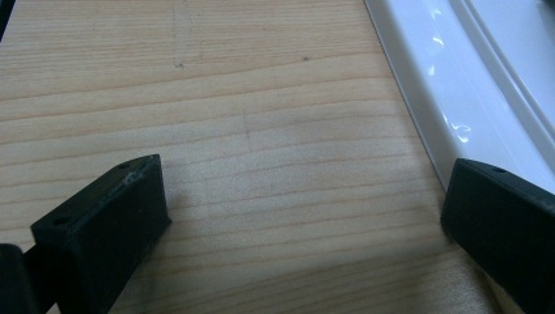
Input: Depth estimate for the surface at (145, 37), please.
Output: 5.2 in from the camera.
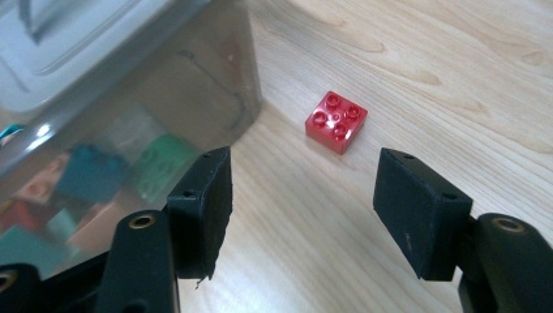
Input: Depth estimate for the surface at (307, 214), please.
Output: 7.6 in from the camera.
